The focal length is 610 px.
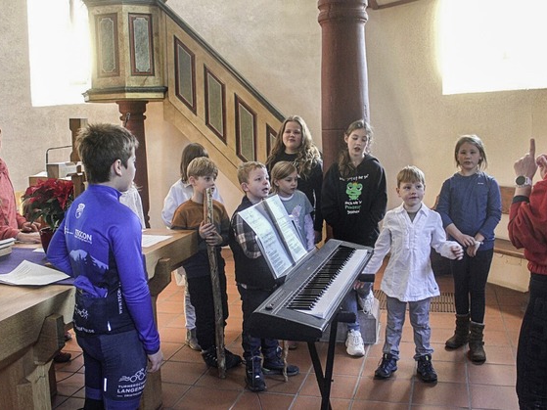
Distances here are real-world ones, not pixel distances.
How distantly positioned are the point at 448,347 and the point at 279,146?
74.8 inches

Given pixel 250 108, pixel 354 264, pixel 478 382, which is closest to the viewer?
pixel 354 264

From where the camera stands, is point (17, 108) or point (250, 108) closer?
point (250, 108)

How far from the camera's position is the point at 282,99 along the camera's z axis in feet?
26.1

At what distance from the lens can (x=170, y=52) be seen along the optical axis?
700 cm

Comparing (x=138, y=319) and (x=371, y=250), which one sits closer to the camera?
(x=138, y=319)

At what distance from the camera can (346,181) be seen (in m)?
4.25

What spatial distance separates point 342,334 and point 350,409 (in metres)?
1.04

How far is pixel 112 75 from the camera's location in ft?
22.6

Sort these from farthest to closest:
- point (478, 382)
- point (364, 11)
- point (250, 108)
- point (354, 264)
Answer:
1. point (250, 108)
2. point (364, 11)
3. point (478, 382)
4. point (354, 264)

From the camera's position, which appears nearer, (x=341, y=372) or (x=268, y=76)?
(x=341, y=372)

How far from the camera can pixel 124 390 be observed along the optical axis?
2487 mm

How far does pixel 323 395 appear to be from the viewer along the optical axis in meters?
2.77

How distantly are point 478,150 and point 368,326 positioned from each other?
1.48 meters

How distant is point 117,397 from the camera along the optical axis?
2.49 m

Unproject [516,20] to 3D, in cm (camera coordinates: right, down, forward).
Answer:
(246, -188, 617)

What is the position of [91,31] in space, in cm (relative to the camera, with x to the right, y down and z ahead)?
(-206, -196, 697)

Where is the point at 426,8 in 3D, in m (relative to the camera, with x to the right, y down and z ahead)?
(1.67, -2.15, 6.66)

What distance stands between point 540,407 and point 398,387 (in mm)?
1345

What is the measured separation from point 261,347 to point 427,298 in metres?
1.13

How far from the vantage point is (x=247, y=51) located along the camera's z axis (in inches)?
316

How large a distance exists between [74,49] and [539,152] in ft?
24.2

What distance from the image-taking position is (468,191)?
4111 mm
